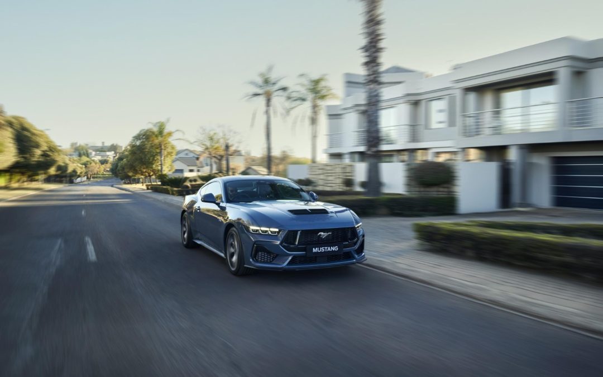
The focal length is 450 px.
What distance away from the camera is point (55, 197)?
32.9m

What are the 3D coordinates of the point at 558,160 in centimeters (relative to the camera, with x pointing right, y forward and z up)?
(1054, 1864, 115)

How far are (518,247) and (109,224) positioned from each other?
11779 millimetres

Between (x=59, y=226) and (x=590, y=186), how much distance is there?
749 inches

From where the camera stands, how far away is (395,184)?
21141 mm

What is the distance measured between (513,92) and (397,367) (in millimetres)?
19967

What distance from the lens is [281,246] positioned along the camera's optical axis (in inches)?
243

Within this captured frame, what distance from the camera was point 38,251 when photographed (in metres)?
9.20

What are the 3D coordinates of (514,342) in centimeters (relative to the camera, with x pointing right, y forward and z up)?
(197, 420, -143)

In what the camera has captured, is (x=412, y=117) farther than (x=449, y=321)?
Yes

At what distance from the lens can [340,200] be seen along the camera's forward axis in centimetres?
1469

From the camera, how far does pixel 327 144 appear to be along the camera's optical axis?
3481cm

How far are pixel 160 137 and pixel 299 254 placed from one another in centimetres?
6799

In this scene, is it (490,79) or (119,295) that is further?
(490,79)

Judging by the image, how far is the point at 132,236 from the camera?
1127 centimetres

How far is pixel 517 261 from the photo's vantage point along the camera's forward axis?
712cm

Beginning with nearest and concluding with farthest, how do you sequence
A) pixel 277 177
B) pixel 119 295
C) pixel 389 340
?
pixel 389 340
pixel 119 295
pixel 277 177

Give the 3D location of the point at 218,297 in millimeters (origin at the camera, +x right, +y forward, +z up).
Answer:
(-1033, 5652, -1364)

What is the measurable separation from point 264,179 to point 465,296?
4.15 m

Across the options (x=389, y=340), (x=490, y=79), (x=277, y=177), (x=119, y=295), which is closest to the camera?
(x=389, y=340)

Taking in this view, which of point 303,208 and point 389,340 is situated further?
point 303,208

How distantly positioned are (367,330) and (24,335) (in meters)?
3.28

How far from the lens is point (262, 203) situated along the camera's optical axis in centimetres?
730
